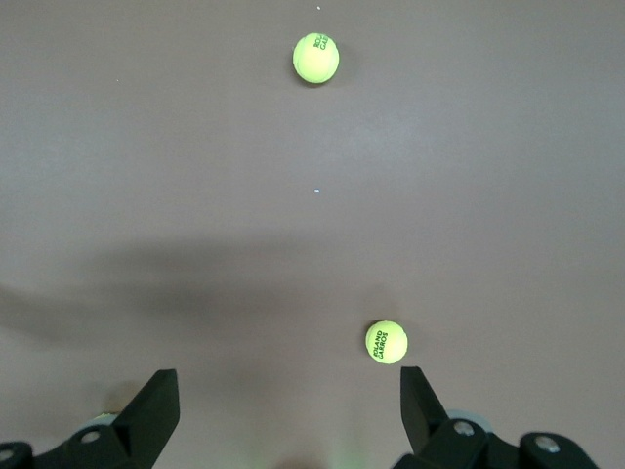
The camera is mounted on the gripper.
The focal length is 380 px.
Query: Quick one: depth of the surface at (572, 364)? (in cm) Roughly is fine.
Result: 67 cm
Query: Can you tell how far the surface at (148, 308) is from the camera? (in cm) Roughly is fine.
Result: 66 cm
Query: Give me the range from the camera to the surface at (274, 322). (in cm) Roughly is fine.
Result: 66 cm
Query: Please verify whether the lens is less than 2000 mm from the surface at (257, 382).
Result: yes
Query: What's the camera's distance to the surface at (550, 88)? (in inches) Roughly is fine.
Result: 23 in
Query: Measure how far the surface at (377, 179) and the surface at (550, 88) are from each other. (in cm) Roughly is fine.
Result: 31 cm
